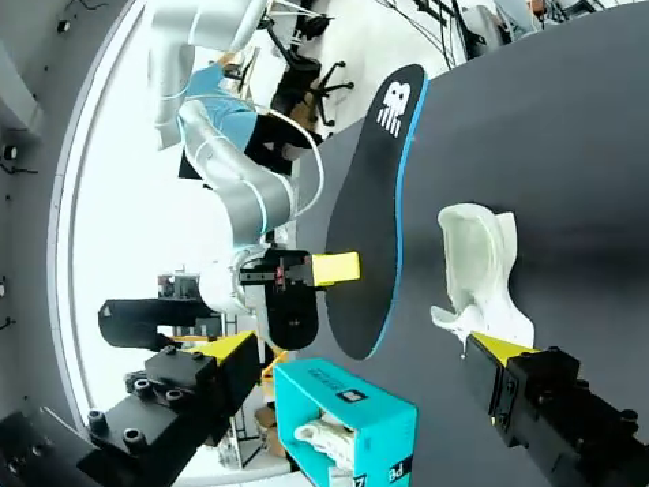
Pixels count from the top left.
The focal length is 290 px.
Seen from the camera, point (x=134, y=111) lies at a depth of 248.2 cm.
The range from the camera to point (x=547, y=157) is 31.0 cm.
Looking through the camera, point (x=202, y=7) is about 26.5 cm away.
